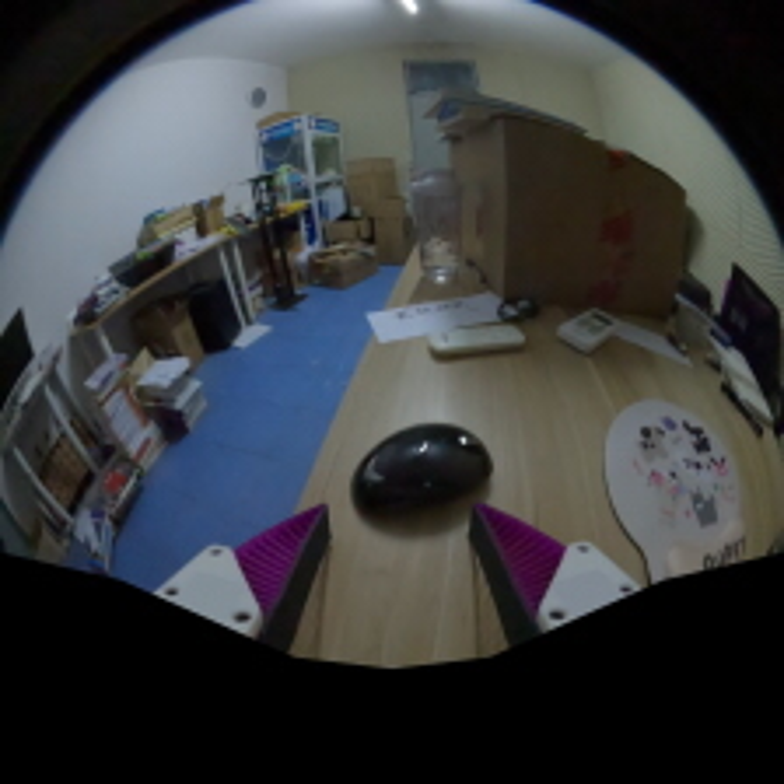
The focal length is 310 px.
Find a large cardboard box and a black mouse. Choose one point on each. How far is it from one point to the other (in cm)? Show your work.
Large cardboard box: at (551, 215), depth ≈ 35.0 cm
Black mouse: at (414, 467), depth ≈ 20.2 cm
Difference across the image ≈ 37.9 cm
Depth difference = 35.0 - 20.2 = 14.8 cm
Distance = √(difference across the image² + depth difference²) = √(37.9² + 14.8²) = 40.7 cm
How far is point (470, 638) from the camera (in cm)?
13.0
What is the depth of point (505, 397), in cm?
29.2
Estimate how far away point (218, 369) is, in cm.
173.8
